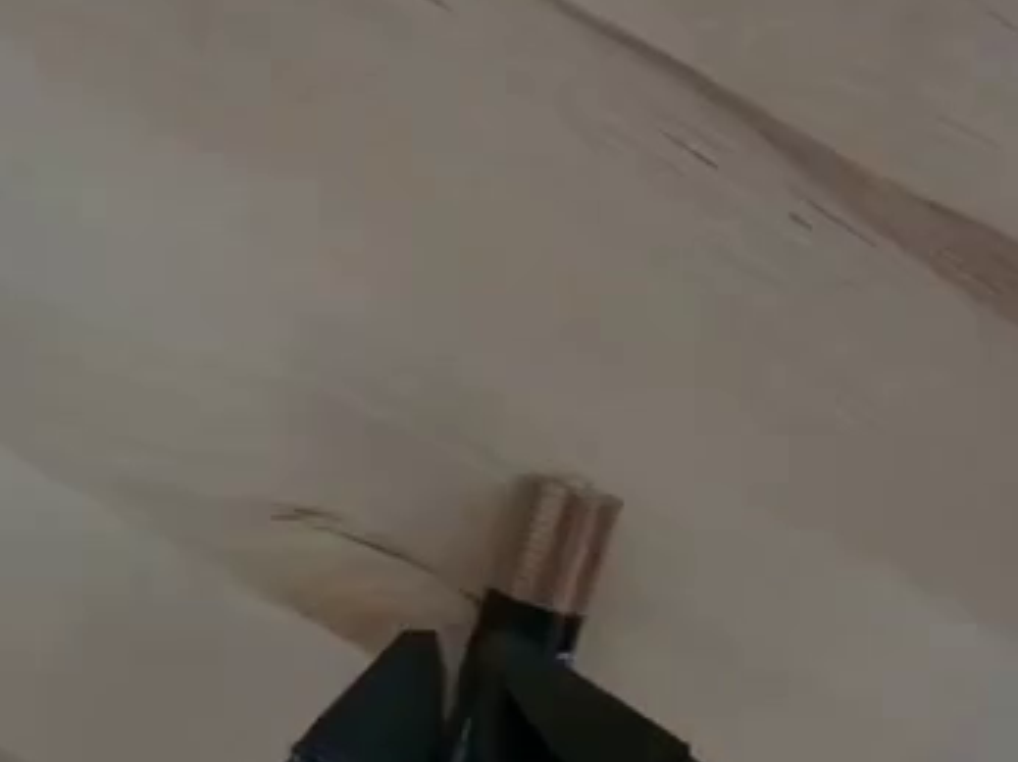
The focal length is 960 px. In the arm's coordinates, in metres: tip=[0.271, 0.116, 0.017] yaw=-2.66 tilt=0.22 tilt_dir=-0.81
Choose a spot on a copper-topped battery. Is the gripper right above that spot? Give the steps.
Copper-topped battery: at (557, 533)
Where the gripper would land: (459, 600)
Offset right in the image ~ 0.013 m
Offset up in the image ~ 0.010 m
Image right, in the arm's axes = (cos(yaw), sin(yaw)) = (cos(-2.66), sin(-2.66)) = (-0.886, -0.463)
Image up, in the arm's axes = (-sin(yaw), cos(yaw)) = (0.463, -0.886)
Move = offset right * image right + offset up * image up = 0.013 * (-0.886, -0.463) + 0.010 * (0.463, -0.886) = (-0.007, -0.015) m
New position = tip + move = (0.271, 0.116) + (-0.007, -0.015) = (0.264, 0.101) m
Length of the move = sqrt((-0.007)**2 + (-0.015)**2) = 0.017 m
Lined up (within 0.02 m)? 0.017 < 0.02, so yes
